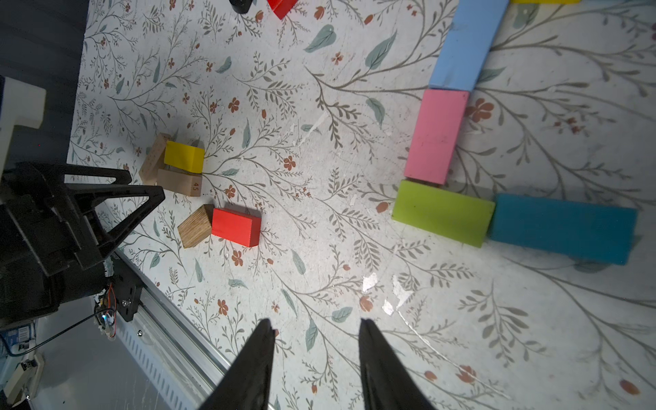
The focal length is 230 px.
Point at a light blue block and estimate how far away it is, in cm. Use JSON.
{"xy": [479, 14], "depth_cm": 15.1}
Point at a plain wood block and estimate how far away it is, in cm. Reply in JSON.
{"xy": [442, 103], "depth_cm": 16.2}
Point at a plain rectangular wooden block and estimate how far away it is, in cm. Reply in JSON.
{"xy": [586, 231], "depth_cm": 13.1}
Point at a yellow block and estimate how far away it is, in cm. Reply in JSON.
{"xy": [185, 157], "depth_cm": 29.0}
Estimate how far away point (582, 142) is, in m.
0.141
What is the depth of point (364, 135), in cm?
20.2
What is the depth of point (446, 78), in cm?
16.1
